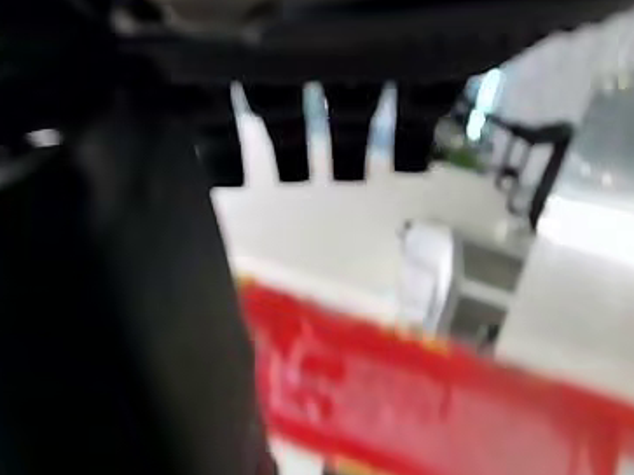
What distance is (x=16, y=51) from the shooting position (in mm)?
58

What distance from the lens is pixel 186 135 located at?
3.04 inches

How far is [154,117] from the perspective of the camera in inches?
2.76

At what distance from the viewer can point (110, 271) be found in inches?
2.59

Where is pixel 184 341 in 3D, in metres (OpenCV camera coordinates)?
(-0.019, 0.015, 0.080)

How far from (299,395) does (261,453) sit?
5.3 cm

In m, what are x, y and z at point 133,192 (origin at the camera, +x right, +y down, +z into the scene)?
(-0.023, -0.006, 0.068)

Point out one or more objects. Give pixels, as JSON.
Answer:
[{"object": "can", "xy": [496, 444]}]

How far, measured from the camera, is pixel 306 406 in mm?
161

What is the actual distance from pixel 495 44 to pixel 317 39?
2.2 cm

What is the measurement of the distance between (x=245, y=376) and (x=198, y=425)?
16mm

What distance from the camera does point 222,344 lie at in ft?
0.297

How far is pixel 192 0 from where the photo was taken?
0.182ft

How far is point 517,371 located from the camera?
0.168 m
